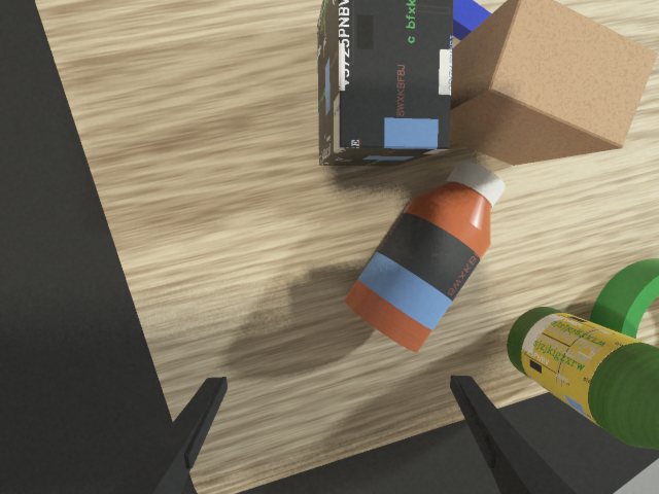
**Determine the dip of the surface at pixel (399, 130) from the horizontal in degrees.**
0 degrees

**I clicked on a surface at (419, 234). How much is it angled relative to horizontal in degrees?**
47 degrees

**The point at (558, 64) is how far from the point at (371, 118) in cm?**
8.4 cm

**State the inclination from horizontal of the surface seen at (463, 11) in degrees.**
0 degrees

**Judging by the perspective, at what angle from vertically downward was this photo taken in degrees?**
11 degrees

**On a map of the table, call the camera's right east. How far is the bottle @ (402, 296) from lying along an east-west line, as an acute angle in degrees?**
56 degrees

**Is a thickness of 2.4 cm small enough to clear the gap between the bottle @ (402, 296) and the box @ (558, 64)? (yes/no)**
no

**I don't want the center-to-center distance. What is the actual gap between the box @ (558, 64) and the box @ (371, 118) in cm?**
1.4 cm

